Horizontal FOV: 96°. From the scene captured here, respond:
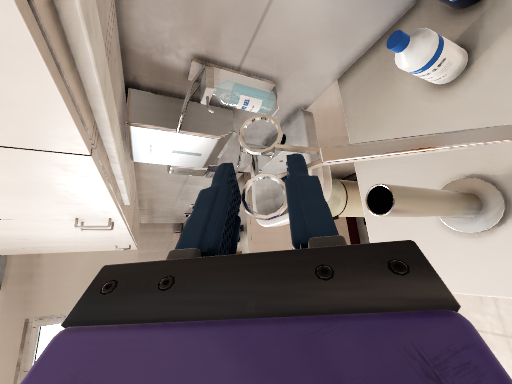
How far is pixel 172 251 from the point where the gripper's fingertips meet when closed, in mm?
82

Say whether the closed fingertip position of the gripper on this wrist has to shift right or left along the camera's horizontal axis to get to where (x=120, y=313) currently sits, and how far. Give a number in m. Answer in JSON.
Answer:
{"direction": "left", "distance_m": 0.039}

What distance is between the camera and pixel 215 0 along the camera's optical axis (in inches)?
19.34

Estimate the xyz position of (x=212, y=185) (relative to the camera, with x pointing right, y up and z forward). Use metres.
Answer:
(-0.024, 0.004, 0.126)

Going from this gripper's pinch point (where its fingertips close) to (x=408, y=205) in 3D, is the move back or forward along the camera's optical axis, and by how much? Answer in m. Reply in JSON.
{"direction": "forward", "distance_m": 0.160}

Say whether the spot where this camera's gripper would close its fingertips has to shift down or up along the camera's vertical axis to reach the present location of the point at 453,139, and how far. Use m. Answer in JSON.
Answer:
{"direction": "up", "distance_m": 0.023}

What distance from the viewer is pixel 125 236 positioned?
4.536 ft

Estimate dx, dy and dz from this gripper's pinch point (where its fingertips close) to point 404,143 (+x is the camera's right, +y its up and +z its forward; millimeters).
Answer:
(92, 22, -4)

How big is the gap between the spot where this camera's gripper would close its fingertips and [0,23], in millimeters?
225

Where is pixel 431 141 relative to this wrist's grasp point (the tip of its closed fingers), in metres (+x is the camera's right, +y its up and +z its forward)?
(0.108, 0.022, -0.006)

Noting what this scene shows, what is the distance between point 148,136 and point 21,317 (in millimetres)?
2879

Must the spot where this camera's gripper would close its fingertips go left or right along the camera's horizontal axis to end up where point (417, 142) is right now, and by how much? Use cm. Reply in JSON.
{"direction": "right", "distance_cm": 10.0}

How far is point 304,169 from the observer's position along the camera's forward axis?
0.409ft

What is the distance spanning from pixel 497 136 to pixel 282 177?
0.134m

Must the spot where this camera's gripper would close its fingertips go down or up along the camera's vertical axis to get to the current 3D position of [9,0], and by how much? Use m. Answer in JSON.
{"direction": "up", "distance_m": 0.120}

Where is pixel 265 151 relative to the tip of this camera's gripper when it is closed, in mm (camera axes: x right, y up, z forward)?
(3, 19, 12)

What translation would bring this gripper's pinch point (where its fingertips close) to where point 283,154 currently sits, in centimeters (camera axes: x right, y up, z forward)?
(11.4, 15.2, 83.9)

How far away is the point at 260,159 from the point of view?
1.151 metres

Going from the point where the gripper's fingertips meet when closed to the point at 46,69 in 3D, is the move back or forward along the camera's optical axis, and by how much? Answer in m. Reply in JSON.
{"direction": "forward", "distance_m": 0.058}
